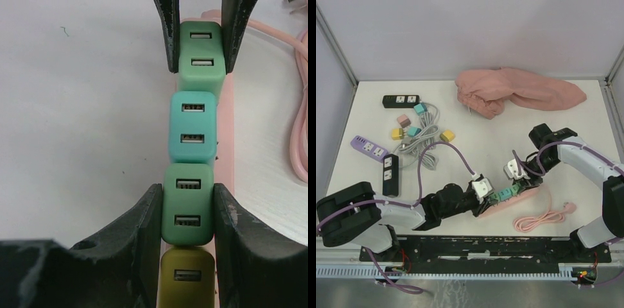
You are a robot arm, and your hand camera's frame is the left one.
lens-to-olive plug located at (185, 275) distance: 12 cm.
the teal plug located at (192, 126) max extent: 4 cm.
